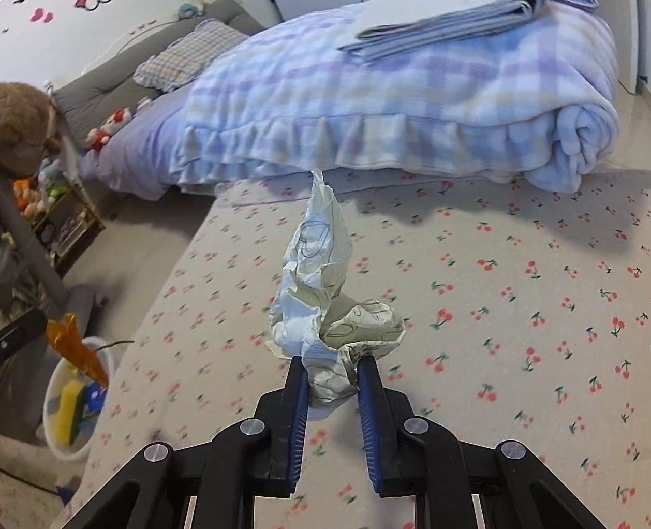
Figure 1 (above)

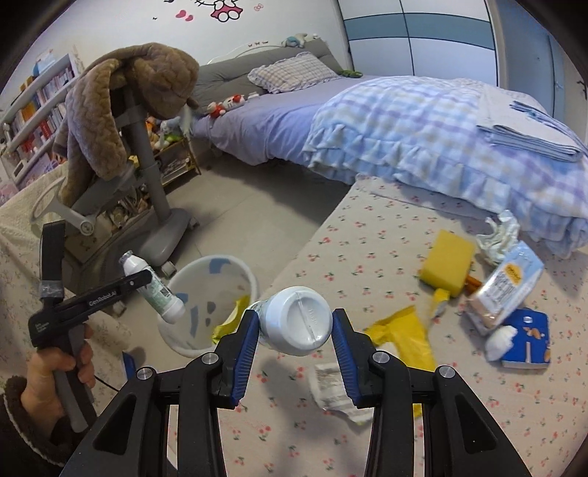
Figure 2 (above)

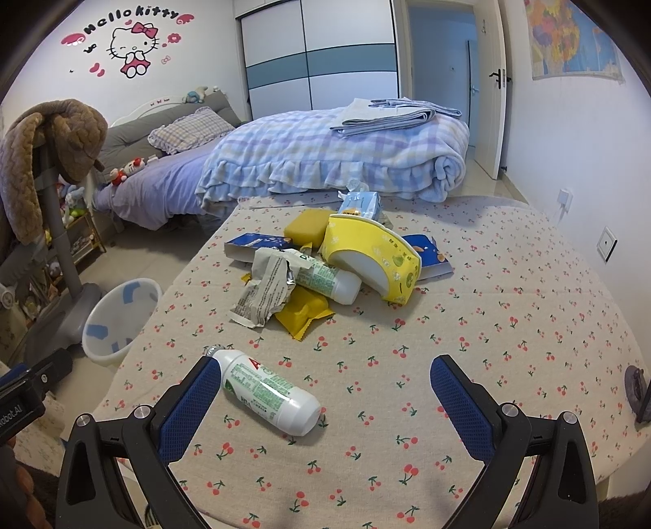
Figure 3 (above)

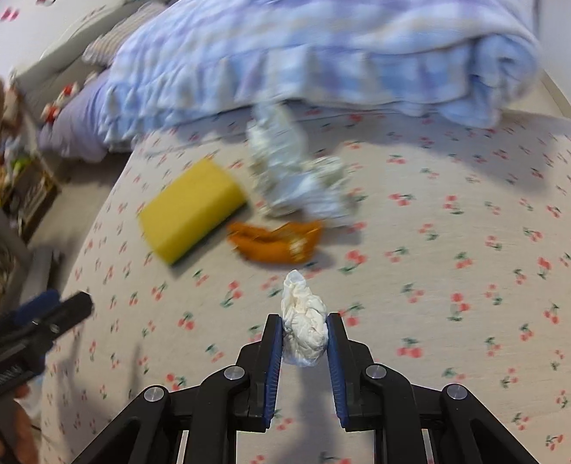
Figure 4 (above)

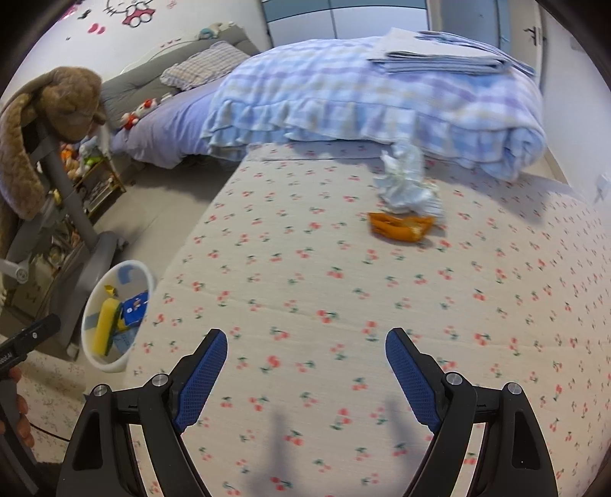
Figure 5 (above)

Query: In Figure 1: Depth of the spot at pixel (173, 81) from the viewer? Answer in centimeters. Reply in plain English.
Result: Somewhere near 131.1 cm.
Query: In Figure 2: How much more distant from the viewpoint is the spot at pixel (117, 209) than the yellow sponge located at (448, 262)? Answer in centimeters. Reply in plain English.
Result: Roughly 100.6 cm.
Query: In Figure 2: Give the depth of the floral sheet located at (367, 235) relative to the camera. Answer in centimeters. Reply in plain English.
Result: Roughly 33.9 cm from the viewpoint.
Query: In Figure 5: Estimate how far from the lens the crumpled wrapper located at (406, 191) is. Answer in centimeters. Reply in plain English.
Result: It's roughly 23.0 cm from the lens.
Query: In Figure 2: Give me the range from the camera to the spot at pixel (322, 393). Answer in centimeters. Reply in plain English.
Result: Close to 20.8 cm.
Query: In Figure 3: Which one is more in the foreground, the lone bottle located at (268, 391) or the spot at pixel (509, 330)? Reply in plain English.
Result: The closer one is the lone bottle located at (268, 391).
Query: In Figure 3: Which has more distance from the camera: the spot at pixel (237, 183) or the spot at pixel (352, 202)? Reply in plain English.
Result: The spot at pixel (237, 183) is further.
